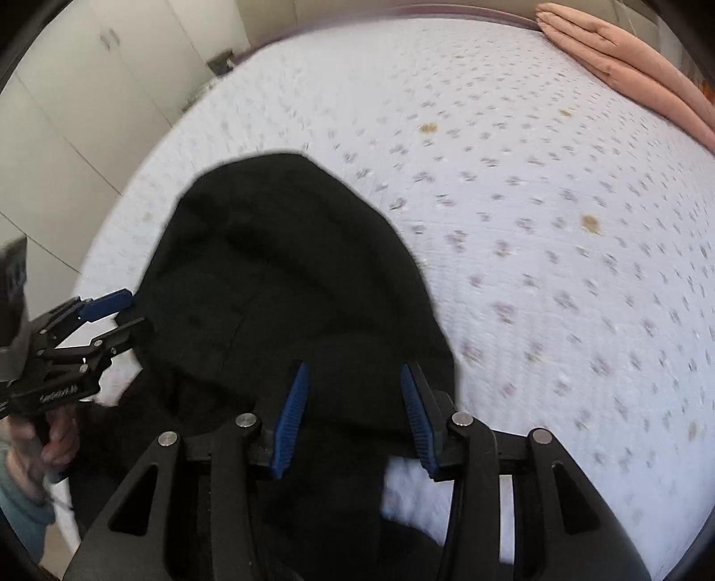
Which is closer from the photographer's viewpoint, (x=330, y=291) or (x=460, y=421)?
(x=460, y=421)

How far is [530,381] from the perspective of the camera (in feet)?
0.405

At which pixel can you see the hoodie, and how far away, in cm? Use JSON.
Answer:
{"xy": [276, 276], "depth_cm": 18.0}

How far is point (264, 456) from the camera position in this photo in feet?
0.211

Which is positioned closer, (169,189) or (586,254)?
(586,254)

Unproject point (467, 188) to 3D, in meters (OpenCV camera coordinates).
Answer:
(0.085, -0.084, 0.185)

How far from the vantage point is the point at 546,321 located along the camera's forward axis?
0.133 meters

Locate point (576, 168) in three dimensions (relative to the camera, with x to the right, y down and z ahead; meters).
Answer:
(0.202, -0.119, 0.169)

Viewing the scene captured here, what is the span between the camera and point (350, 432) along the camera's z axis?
0.131 meters

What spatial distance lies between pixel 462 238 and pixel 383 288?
64 millimetres

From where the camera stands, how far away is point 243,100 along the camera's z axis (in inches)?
15.79

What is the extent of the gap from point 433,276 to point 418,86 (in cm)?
28.5

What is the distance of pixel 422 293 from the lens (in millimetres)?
154

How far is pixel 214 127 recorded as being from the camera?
1.224 ft

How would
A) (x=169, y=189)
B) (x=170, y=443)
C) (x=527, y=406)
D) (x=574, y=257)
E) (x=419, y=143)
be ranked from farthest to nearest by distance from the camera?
(x=169, y=189)
(x=419, y=143)
(x=574, y=257)
(x=527, y=406)
(x=170, y=443)

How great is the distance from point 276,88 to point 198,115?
24.2 centimetres

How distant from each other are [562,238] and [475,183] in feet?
0.259

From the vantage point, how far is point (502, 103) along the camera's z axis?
0.226 m
